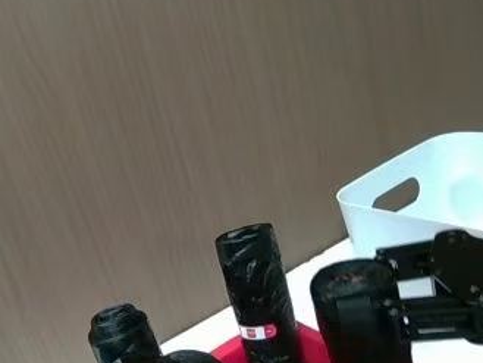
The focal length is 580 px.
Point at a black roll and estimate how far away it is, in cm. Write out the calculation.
Pixel: (247, 250)
Opposite edges: (241, 336), (294, 321)
Apparent span = √((294 - 241)² + (336 - 321)²) = 55 px
Real span ≈ 4.3 cm
Distance = focal length · real span / apparent span = 580 · 4.3 / 55 = 45.3 cm
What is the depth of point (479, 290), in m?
0.287
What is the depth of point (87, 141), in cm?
56.4
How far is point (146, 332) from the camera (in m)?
0.385
